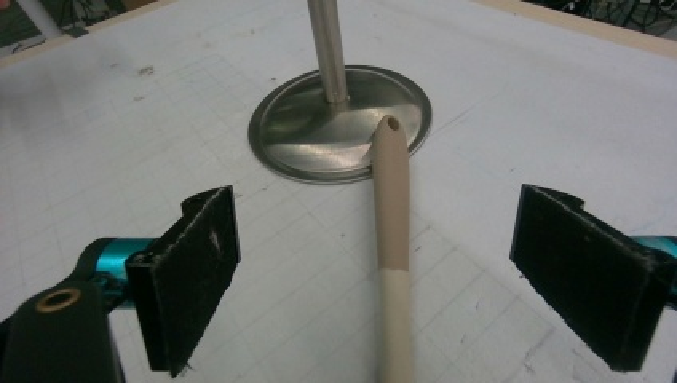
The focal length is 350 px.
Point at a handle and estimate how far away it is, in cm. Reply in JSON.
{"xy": [391, 153], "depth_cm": 22.5}
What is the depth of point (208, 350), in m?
0.174
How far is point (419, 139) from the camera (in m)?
0.251
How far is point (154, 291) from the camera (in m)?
0.063
